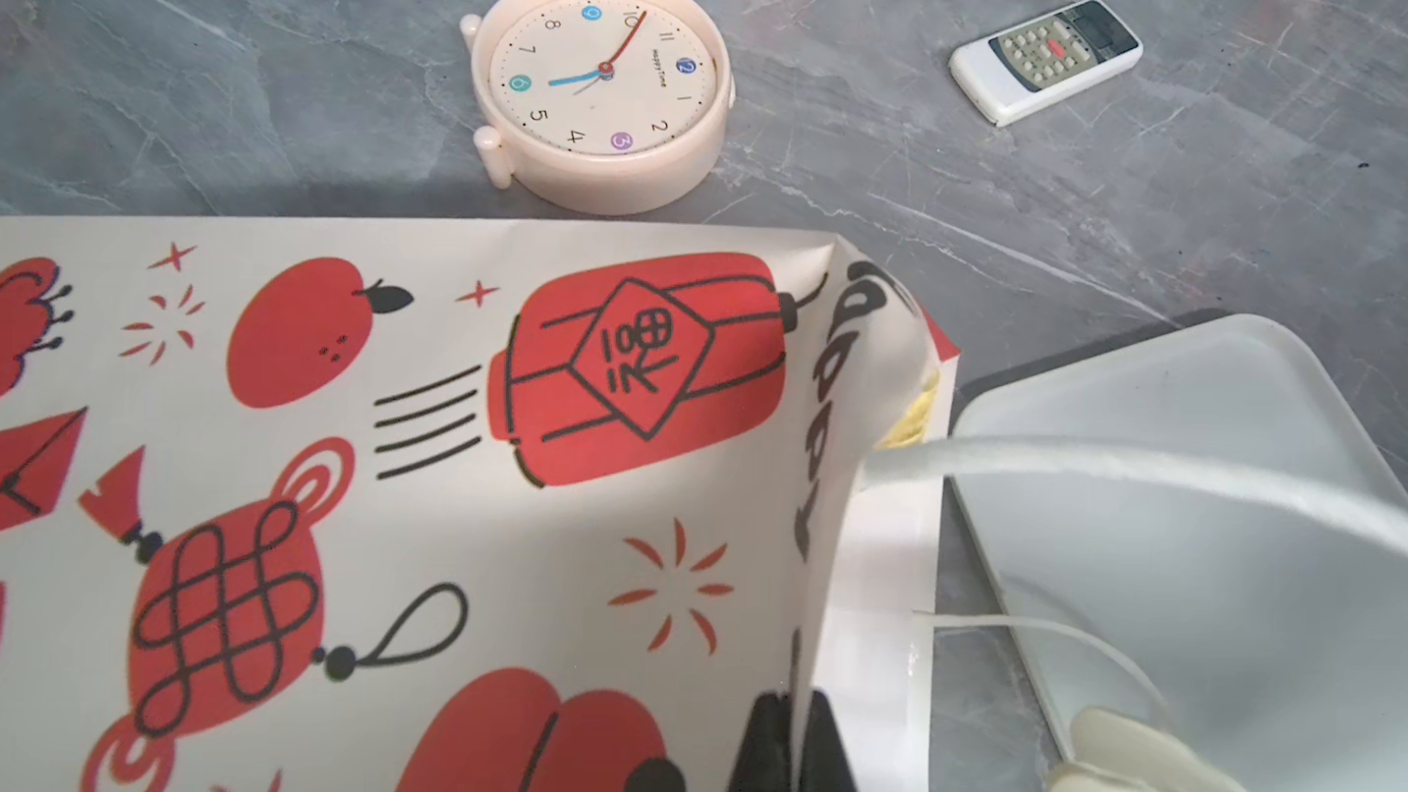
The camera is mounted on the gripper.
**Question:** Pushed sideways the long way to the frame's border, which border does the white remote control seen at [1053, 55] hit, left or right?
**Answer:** Left

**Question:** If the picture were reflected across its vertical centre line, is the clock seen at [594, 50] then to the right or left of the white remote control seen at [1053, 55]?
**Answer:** Right

